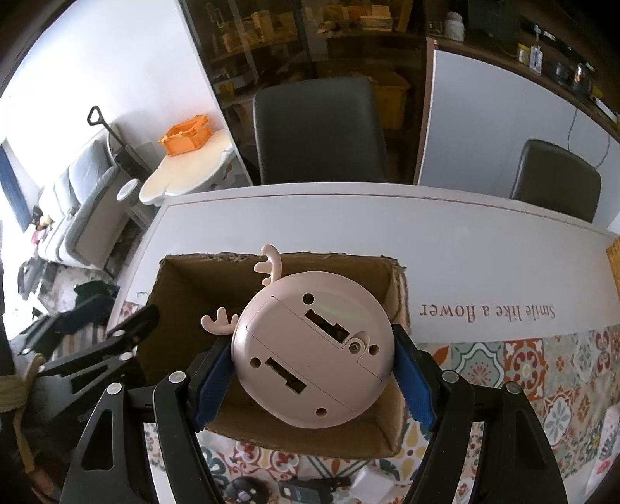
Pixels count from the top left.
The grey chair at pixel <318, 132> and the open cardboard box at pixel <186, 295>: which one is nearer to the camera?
The open cardboard box.
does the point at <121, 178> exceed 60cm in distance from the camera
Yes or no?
Yes.
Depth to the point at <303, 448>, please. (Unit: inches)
4.8in.
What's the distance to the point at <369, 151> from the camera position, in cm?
64.9cm.
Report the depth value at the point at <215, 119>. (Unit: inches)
46.4in.
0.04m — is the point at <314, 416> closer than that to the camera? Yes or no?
No.
